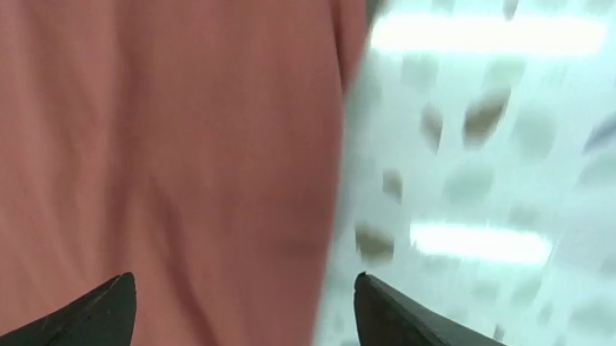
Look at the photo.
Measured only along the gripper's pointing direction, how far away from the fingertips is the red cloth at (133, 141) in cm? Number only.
9.4
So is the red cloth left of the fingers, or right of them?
left
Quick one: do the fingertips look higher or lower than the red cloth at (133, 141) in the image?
lower
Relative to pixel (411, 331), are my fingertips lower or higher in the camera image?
higher
